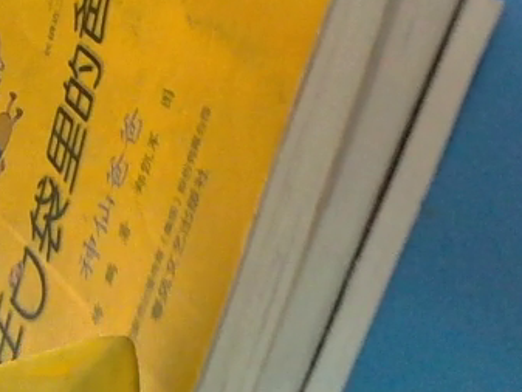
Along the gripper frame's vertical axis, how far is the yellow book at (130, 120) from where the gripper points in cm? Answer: Up: 2.5cm.
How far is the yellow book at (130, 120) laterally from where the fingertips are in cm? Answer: Left: 4.3cm.
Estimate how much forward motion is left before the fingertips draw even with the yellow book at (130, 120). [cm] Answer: About 3.8cm.
